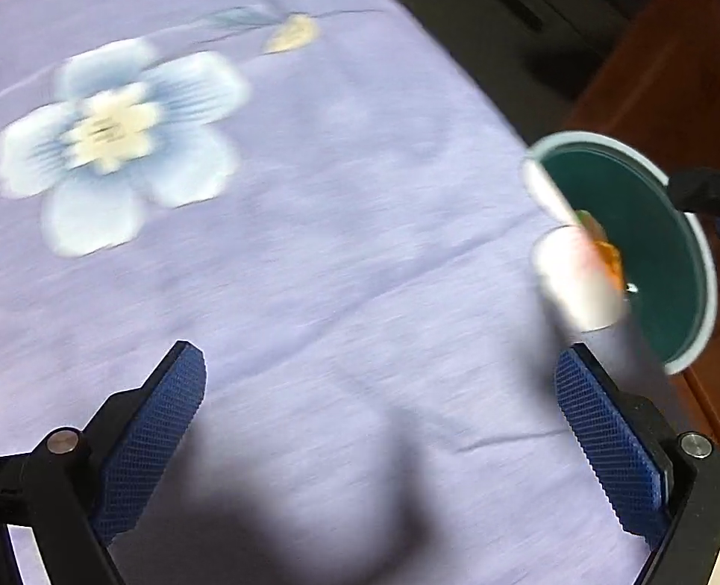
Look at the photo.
Operator: Pixel <36, 218> and pixel <121, 508>: which one is nearer to the camera?
[A] pixel <121, 508>
[B] pixel <36, 218>
Robot: A
Operator: Estimate depth: pixel <665, 471>.
[A] 6.4 cm
[B] 13.6 cm
[C] 29.0 cm
[D] 3.0 cm
Robot: A
Operator: Who's closer to the camera, pixel <374, 325> or pixel <455, 155>?
[A] pixel <455, 155>
[B] pixel <374, 325>
Robot: B
Operator: What's farther from the viewpoint: pixel <388, 25> or pixel <533, 581>?
[A] pixel <388, 25>
[B] pixel <533, 581>
Robot: A
Operator: how far is pixel <665, 471> from pixel <36, 218> in real life
[A] 43.3 cm
[B] 28.7 cm
Robot: B
Operator: What's the straight distance from pixel <388, 25> over to pixel <121, 508>?
[A] 34.8 cm
[B] 58.8 cm
[C] 99.3 cm
Robot: A
